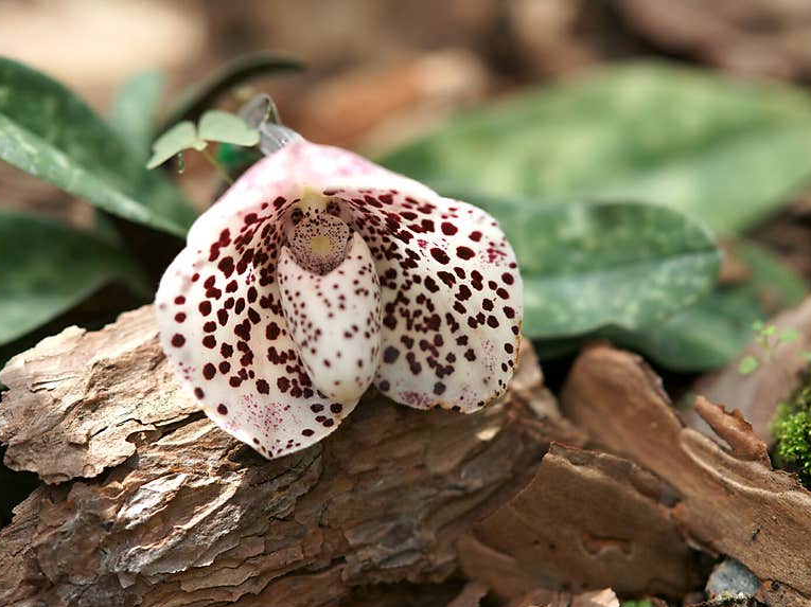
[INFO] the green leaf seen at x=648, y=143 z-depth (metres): 0.340
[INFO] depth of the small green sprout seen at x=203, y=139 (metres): 0.230
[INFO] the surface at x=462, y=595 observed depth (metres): 0.234
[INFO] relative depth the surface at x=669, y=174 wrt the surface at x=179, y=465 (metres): 0.117
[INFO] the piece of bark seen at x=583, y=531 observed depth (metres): 0.232
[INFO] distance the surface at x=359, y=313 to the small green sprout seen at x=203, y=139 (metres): 0.042
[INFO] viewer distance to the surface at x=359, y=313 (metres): 0.212
